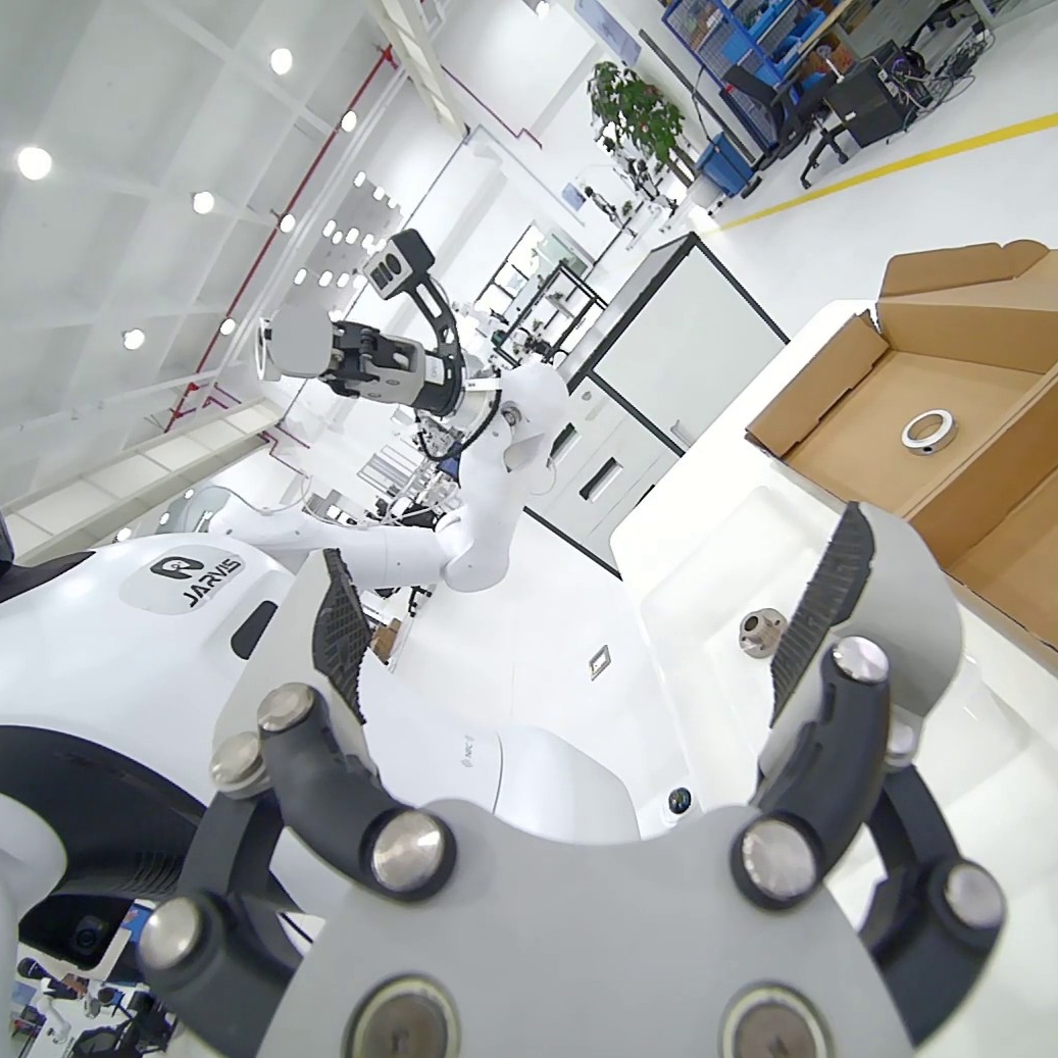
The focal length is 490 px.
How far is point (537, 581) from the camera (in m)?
3.295
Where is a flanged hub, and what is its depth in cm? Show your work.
Location: (762, 627)
Opposite edges: (750, 656), (769, 608)
Span in the image = √((769 − 750)² + (656 − 608)²) = 52 px
True span ≈ 5.3 cm
Depth = focal length × true span / span in the image = 490 × 5.3 / 52 = 49.9 cm
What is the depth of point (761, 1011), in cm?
4.4
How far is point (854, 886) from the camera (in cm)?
31.8
